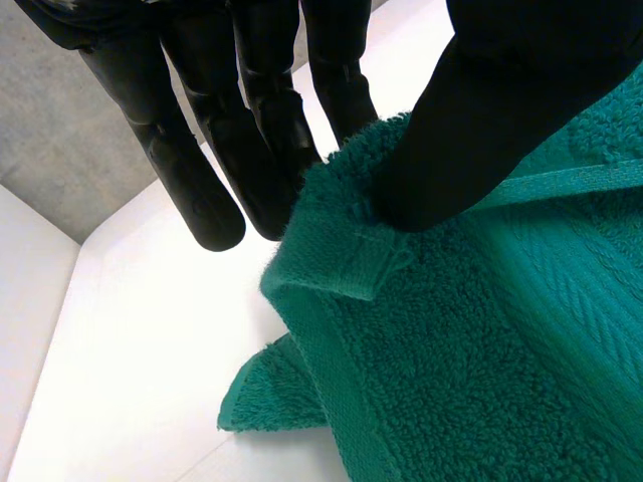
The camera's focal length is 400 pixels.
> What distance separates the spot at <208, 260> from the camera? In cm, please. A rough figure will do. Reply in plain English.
It's 34 cm away.
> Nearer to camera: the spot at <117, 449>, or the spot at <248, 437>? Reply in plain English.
The spot at <248, 437>, by the look of it.
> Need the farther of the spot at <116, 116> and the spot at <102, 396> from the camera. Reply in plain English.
Probably the spot at <116, 116>.
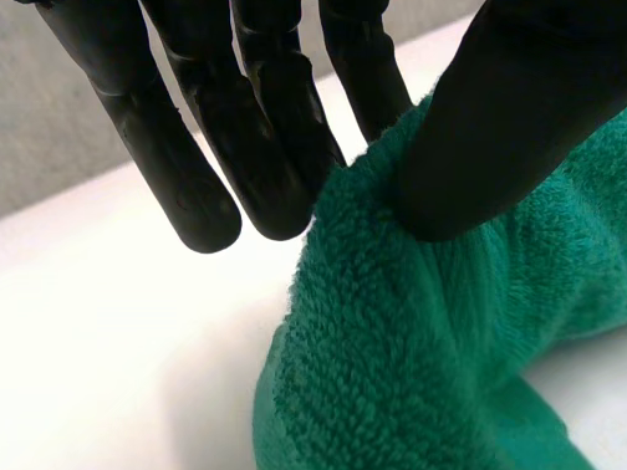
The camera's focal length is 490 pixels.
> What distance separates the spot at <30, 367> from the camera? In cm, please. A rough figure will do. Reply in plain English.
It's 33 cm away.
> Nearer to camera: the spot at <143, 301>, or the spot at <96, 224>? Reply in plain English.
The spot at <143, 301>, by the look of it.
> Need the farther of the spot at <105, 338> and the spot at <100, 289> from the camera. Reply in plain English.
Probably the spot at <100, 289>.
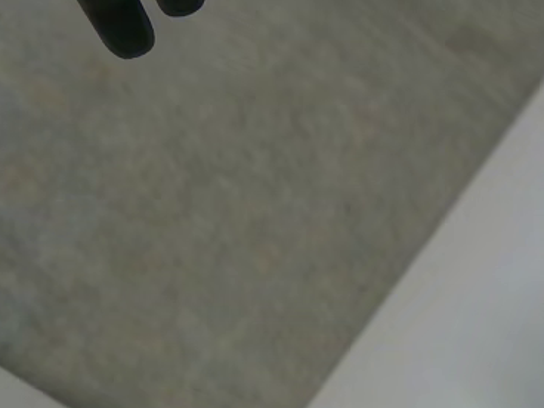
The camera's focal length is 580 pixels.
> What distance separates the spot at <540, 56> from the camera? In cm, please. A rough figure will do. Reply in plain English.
It's 64 cm away.
